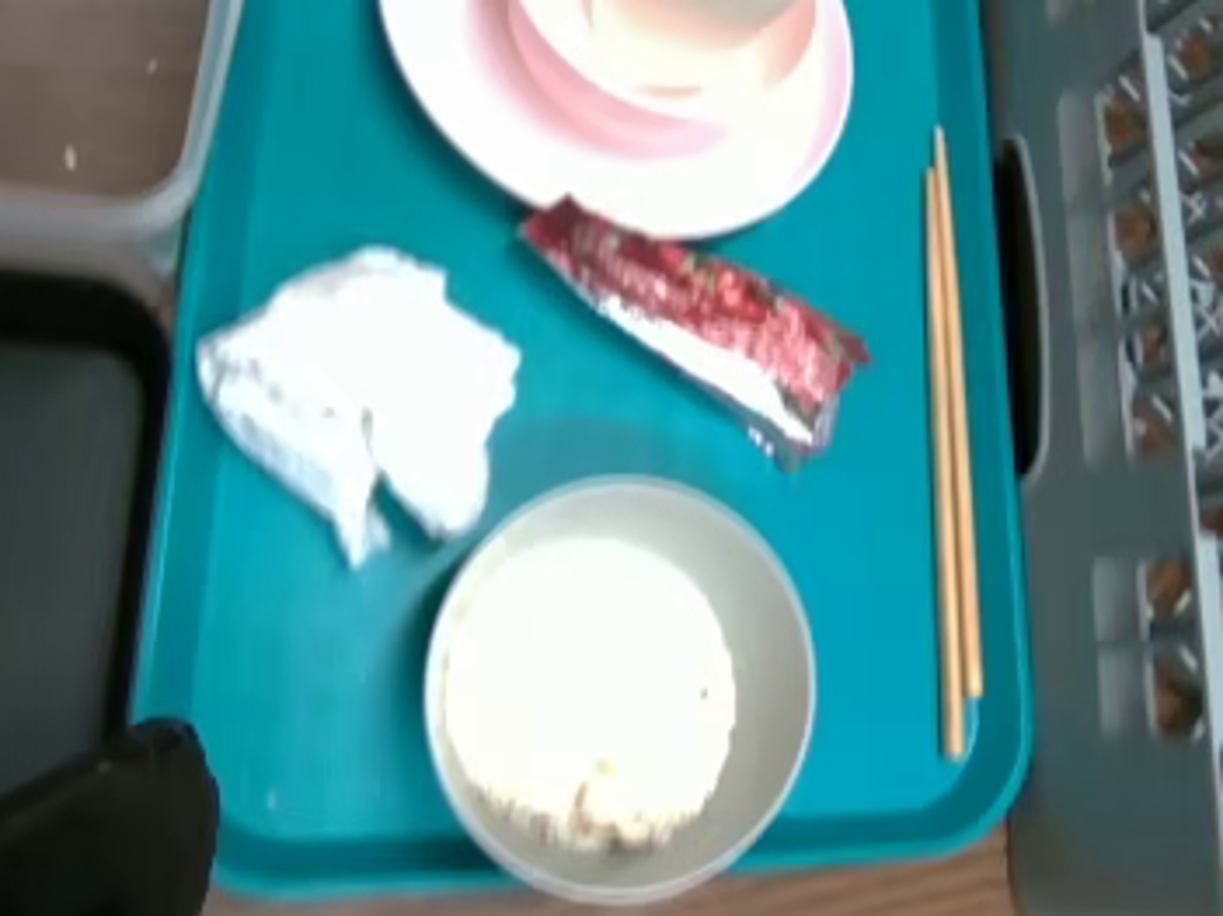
how wide the white napkin at 357,377 is (cm)? A rough figure will do.
9cm
Measure the red-and-white snack wrapper at 712,318 for me, longest side. I need it in cm. A rough figure will do.
11cm
Determine whether the red-and-white snack wrapper at 712,318 is wider than 2cm. (yes/no)
yes
How far would I have to move to get from the white napkin at 357,377 to the pale grey bowl at 635,510 in a straight line (cm)? A rough figure will do.
10cm
